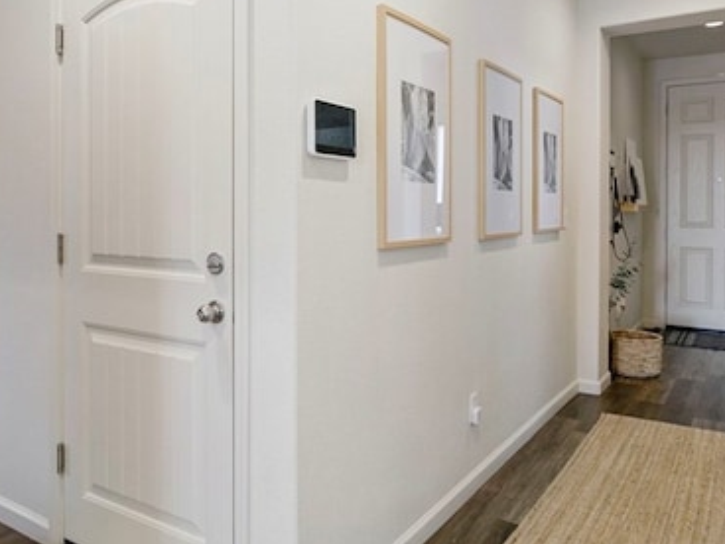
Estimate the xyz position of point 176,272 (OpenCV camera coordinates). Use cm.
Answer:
(-57, 0, 191)

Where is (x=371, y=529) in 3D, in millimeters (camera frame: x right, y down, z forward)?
(24, 808, 2065)

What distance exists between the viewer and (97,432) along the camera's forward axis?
2145mm

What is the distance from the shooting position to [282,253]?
66.0 inches

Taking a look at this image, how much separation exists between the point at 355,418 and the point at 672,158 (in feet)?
18.8

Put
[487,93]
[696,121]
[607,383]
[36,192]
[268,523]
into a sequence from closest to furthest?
[268,523]
[36,192]
[487,93]
[607,383]
[696,121]

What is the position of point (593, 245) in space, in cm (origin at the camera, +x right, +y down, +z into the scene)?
(151, -18, 426)

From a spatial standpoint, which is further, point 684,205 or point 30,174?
point 684,205

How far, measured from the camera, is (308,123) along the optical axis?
1.67 m

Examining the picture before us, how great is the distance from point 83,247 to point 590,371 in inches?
132

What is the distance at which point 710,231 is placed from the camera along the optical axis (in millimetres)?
6404

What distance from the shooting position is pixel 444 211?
2.41 m

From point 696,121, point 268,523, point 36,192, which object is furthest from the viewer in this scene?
point 696,121

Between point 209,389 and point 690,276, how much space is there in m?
5.97

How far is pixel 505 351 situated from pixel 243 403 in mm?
1668

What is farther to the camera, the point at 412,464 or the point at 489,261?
the point at 489,261

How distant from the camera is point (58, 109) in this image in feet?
7.11

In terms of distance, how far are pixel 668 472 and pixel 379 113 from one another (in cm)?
222

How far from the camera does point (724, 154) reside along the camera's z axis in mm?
6282

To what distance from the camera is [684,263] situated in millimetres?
6551

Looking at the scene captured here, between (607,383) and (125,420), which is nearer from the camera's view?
(125,420)

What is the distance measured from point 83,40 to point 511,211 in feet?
6.56

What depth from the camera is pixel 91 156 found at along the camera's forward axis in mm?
2101
